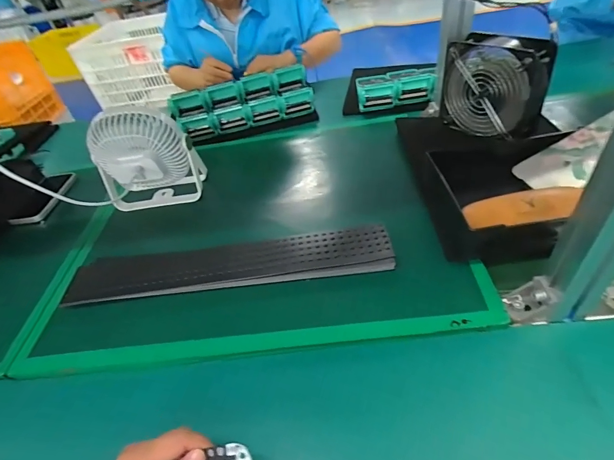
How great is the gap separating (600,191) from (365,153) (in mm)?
538

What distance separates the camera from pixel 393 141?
27.63 inches

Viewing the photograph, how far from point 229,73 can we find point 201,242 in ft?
1.42

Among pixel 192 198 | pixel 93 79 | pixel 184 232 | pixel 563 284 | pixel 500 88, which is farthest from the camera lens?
pixel 93 79

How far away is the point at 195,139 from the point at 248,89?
15.4cm

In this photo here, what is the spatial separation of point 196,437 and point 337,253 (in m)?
0.26

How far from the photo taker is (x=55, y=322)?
17.24 inches

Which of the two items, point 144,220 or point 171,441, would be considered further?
point 144,220

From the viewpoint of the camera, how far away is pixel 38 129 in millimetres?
725

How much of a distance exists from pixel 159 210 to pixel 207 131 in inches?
7.76

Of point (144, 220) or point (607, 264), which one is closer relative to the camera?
point (607, 264)

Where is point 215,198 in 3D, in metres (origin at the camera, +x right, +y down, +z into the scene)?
(-0.232, -0.079, 0.898)

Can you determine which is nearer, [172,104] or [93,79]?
[172,104]

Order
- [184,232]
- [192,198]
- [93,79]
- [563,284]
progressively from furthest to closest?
[93,79] > [184,232] > [192,198] > [563,284]

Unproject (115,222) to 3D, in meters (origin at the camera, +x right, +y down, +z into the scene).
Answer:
(-0.320, -0.012, 0.593)

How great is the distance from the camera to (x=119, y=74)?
1428 mm

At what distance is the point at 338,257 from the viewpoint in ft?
1.52

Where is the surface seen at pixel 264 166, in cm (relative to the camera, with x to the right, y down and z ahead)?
(-12.2, -18.0, 100.3)

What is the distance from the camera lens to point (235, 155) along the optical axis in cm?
90.4

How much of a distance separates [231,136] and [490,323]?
2.090ft

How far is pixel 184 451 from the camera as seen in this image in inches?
11.67

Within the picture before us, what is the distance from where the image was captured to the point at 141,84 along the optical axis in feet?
4.82

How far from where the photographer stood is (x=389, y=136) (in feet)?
2.32
